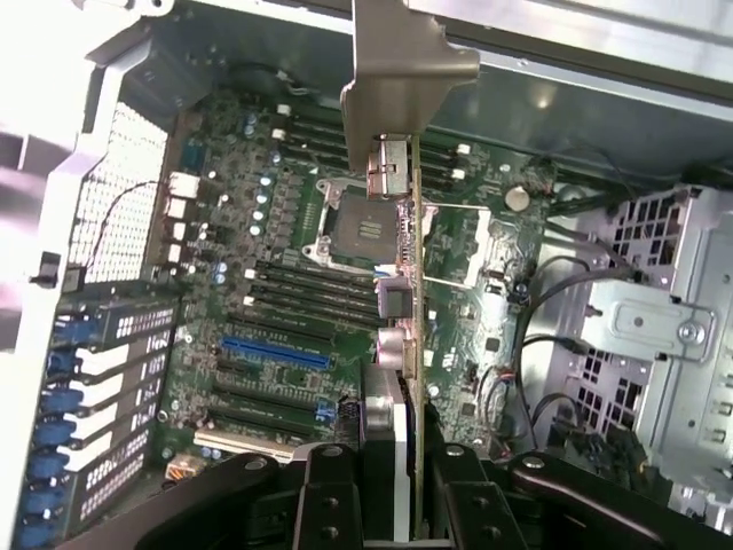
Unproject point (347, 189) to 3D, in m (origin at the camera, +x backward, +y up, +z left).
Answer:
(-0.371, 0.074, 0.015)

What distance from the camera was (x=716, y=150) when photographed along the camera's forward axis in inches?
11.01

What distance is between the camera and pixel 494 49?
22.5 cm

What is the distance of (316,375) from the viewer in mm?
378

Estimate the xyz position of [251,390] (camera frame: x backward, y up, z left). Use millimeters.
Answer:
(-378, -92, 96)

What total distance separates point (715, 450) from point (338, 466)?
323mm

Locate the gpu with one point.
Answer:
[403,285]

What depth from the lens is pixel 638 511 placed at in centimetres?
8.2

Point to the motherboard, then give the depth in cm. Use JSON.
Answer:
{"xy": [263, 230], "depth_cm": 37.3}

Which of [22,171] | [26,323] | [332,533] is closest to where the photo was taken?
[332,533]

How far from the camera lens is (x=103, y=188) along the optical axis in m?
0.27

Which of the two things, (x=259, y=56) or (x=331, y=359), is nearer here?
(x=259, y=56)

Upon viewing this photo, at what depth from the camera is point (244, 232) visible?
14.76 inches

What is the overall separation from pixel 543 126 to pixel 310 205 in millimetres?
185

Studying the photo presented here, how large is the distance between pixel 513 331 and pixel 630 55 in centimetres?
25.8

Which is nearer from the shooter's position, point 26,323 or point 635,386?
point 26,323

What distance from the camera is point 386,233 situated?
14.68 inches

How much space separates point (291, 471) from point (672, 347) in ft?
0.96

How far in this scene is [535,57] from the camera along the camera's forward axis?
0.23 meters
